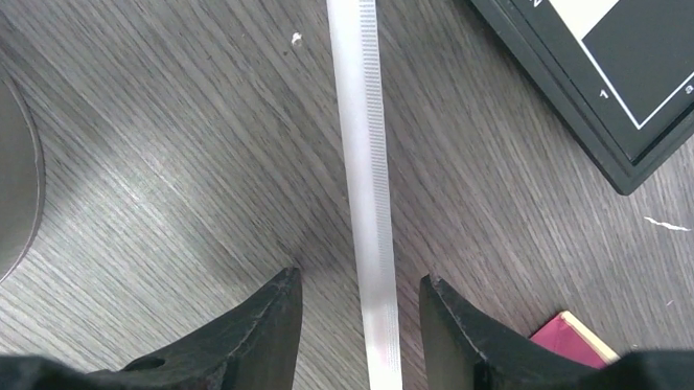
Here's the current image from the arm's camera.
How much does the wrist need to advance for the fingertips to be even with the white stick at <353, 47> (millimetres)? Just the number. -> 34
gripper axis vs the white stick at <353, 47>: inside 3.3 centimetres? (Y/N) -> N
